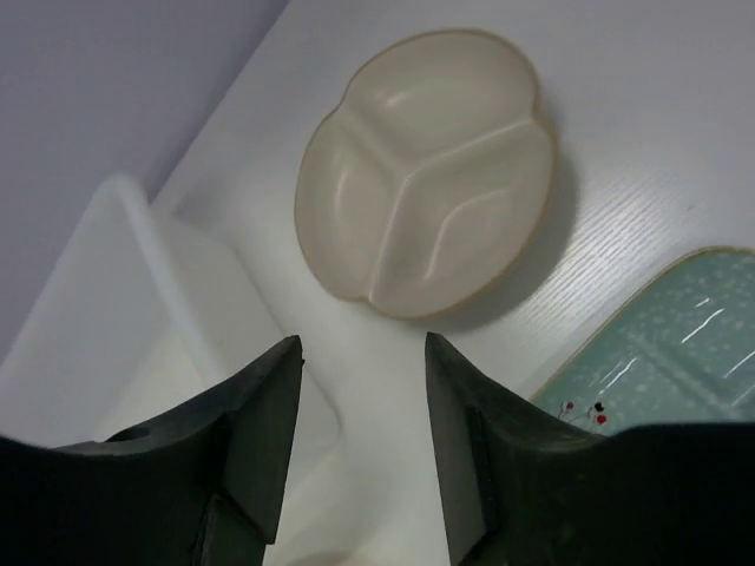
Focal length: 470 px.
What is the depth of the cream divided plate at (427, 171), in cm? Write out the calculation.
Physical span ≈ 20.5 cm
Edges: (343, 298), (517, 48)
Span in pixels = √((517 − 343)² + (298 − 48)²) = 305 px
Depth = focal length × physical span / span in pixels = 470 × 20.5 / 305 = 31.6 cm
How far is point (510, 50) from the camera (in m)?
0.303
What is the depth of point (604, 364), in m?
0.259
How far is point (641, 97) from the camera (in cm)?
29.1
